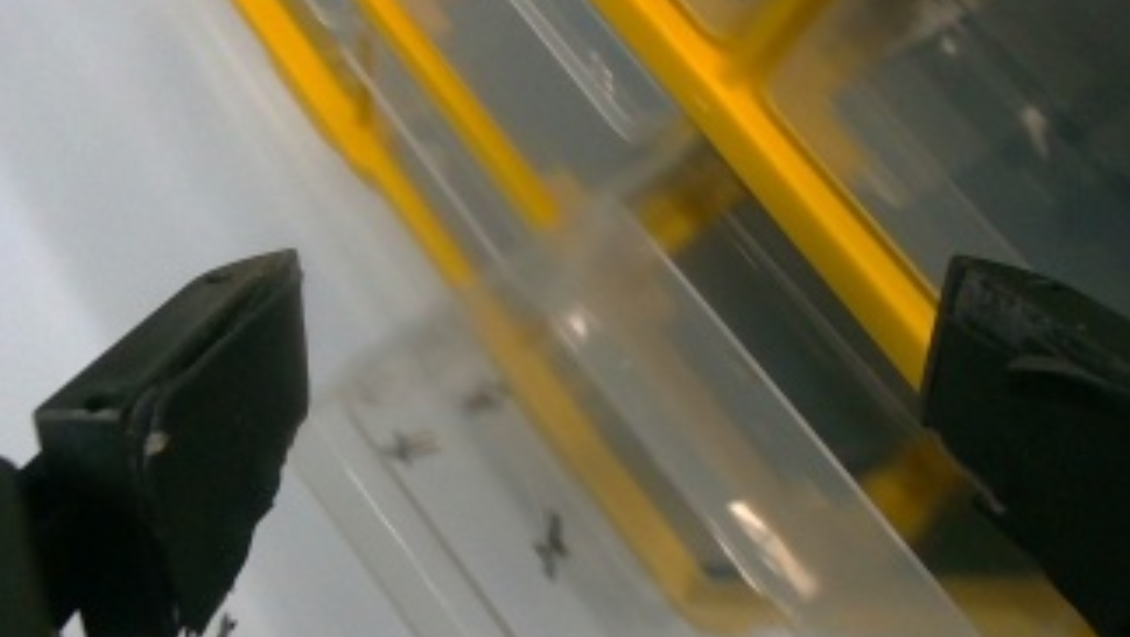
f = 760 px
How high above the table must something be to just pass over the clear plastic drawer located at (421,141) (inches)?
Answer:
4.0 inches
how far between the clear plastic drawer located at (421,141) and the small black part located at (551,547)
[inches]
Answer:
6.9 inches
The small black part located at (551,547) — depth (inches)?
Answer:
12.5 inches
